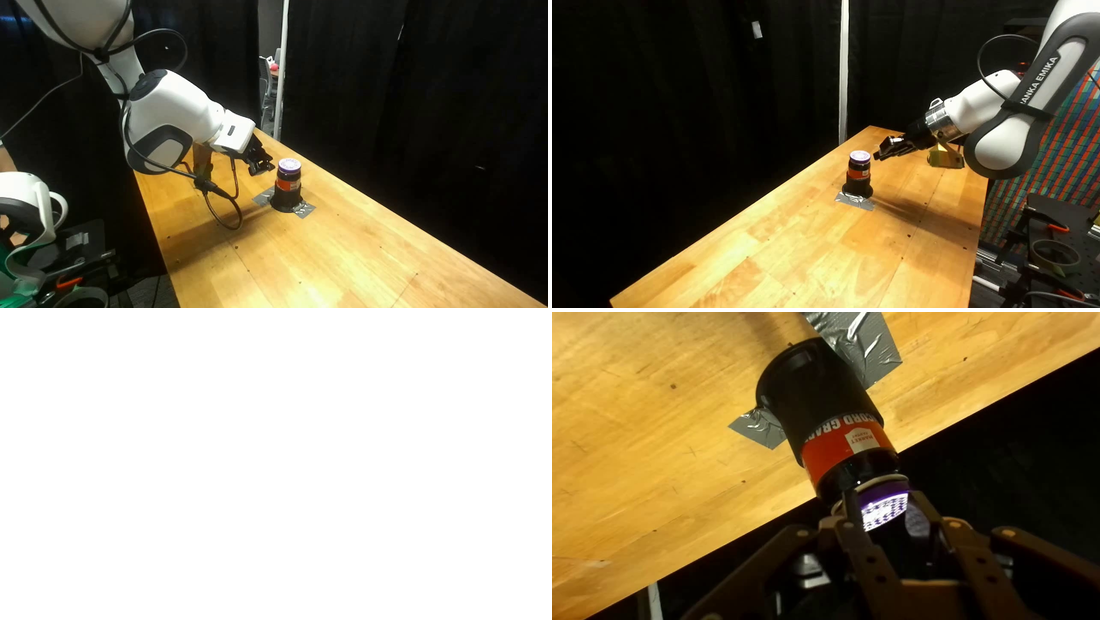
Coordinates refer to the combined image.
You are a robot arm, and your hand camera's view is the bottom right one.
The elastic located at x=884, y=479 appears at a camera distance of 21.1 centimetres.
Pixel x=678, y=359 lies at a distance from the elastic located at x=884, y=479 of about 16.2 centimetres.
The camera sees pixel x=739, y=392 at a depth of 26.2 centimetres.
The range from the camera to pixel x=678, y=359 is 21.5 centimetres.
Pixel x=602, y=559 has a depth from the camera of 40.8 centimetres.
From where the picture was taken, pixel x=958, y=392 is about 40.8 centimetres away.
